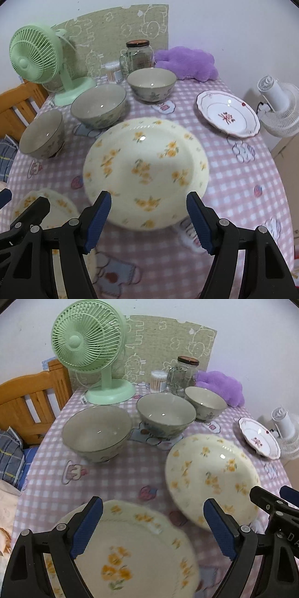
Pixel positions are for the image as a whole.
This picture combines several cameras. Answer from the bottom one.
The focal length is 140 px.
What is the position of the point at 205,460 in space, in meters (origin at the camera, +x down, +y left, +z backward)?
(0.023, -0.115, -0.275)

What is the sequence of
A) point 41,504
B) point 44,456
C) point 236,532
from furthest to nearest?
point 44,456
point 41,504
point 236,532

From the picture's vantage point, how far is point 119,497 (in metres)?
0.220

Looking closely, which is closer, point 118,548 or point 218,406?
point 118,548

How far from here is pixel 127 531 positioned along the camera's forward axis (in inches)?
6.97

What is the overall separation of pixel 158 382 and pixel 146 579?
49.6cm

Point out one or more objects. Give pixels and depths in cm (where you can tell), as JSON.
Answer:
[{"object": "glass jar", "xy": [182, 375]}, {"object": "green desk fan", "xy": [95, 349], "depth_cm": 24.2}, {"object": "wooden chair", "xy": [19, 403]}, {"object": "cotton-swab box", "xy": [157, 380], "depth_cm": 42.3}, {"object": "purple plush", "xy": [222, 386], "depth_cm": 43.8}]

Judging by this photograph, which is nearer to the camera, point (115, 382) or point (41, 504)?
point (41, 504)

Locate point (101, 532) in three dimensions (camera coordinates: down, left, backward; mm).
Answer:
(123, 73, -173)

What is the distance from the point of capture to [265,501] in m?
0.094

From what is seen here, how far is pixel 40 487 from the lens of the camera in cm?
20.9

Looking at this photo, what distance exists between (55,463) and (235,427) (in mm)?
502

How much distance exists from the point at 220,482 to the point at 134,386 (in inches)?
17.02

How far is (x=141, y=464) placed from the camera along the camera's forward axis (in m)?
0.268

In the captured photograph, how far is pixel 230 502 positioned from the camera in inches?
8.53

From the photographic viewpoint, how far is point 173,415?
326 millimetres

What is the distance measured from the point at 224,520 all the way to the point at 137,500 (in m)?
0.167

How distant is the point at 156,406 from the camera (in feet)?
1.054
